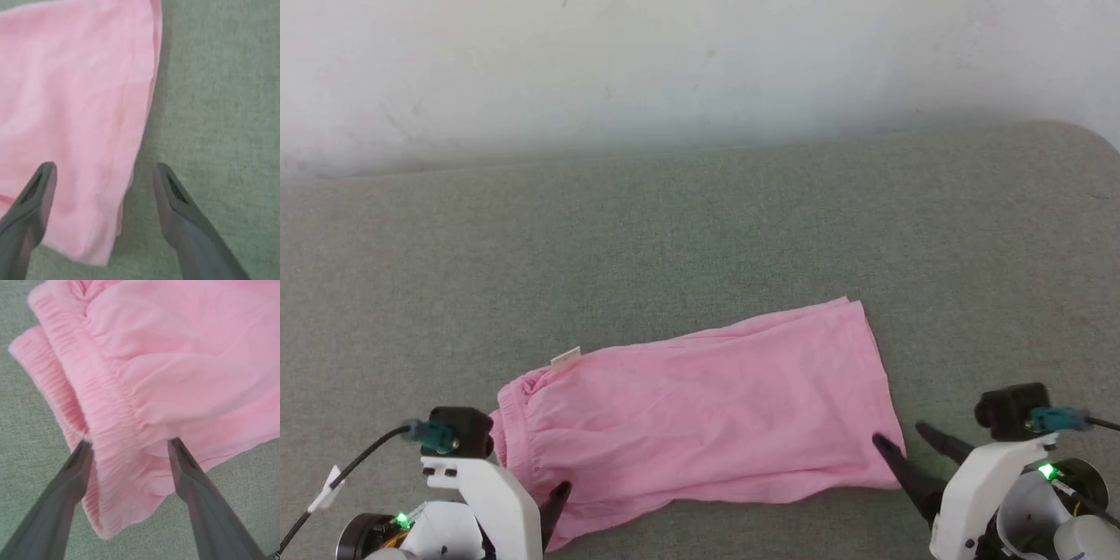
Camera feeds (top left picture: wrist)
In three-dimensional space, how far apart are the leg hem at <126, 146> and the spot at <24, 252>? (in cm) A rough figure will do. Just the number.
7
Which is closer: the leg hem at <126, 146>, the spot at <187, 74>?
leg hem at <126, 146>
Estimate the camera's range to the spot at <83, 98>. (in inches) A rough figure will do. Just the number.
6
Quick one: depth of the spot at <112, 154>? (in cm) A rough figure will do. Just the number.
13
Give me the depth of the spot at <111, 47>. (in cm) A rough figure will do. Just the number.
15
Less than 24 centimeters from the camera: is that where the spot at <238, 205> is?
Yep
